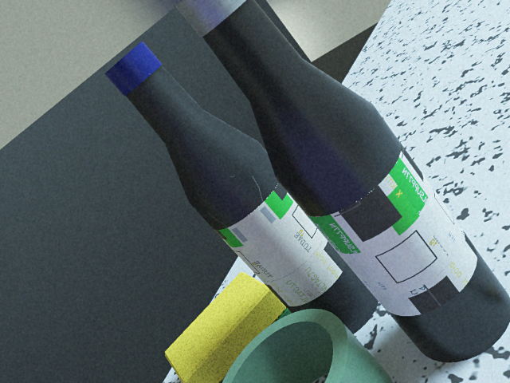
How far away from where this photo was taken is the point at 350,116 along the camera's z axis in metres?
0.23

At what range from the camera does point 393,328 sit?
0.34m

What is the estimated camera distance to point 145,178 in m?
0.85

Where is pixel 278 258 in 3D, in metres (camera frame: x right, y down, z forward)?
(0.015, 0.043, 0.331)

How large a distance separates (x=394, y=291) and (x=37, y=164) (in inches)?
23.86

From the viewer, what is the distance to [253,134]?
3.450 ft

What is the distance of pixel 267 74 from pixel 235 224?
0.12m

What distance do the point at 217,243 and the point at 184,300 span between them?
0.12 metres

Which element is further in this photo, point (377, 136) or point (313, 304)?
point (313, 304)

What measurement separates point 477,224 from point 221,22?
23.3 cm

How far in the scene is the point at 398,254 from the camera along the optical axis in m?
0.25

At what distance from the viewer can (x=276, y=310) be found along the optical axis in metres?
0.42

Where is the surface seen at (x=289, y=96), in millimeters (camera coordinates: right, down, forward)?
(15, -42, 233)

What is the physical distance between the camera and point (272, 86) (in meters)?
0.23

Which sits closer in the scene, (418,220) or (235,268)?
(418,220)

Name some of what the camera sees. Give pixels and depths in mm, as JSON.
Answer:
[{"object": "bottle", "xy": [358, 187], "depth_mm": 238}]

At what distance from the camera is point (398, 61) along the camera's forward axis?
2.382 ft
